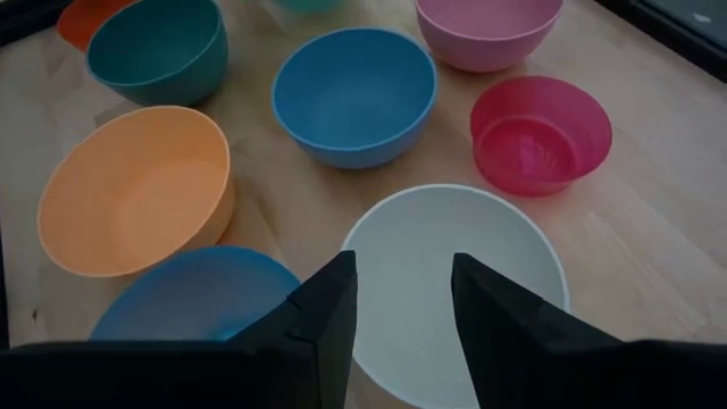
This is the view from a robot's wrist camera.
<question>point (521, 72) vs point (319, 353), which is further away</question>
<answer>Point (521, 72)</answer>
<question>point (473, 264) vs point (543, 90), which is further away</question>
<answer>Point (543, 90)</answer>
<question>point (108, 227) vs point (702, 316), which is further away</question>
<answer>Point (108, 227)</answer>
